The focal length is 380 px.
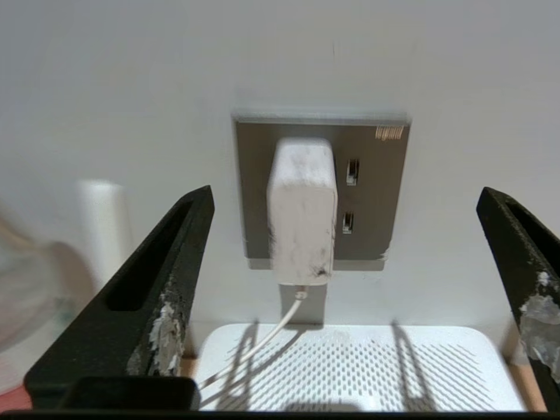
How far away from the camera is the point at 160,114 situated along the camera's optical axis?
192 mm

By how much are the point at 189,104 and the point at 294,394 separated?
0.573 ft

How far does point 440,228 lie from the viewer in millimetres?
209

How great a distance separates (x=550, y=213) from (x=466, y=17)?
118mm

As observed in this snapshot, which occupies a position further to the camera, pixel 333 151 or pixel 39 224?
pixel 39 224

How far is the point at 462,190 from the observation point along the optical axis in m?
0.196

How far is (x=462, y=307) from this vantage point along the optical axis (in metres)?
0.240

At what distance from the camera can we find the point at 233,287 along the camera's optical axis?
0.812 ft

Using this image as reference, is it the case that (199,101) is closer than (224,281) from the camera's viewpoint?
Yes

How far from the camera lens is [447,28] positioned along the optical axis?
0.520ft

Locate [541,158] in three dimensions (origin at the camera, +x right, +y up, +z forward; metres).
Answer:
(0.134, 0.026, 0.183)

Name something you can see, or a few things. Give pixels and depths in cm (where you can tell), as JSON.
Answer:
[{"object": "white adapter", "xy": [302, 216]}, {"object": "white router", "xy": [360, 361], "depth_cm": 24.0}, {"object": "grey wall socket", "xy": [371, 175], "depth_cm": 18.7}]

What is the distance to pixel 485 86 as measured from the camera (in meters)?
0.168

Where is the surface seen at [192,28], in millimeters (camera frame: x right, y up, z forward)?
(-38, 79, 171)

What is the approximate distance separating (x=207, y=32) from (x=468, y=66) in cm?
11.7

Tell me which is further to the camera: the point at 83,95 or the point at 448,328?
the point at 448,328

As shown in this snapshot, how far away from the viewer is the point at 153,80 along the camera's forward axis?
184 millimetres

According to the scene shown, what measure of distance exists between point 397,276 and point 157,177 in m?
0.153
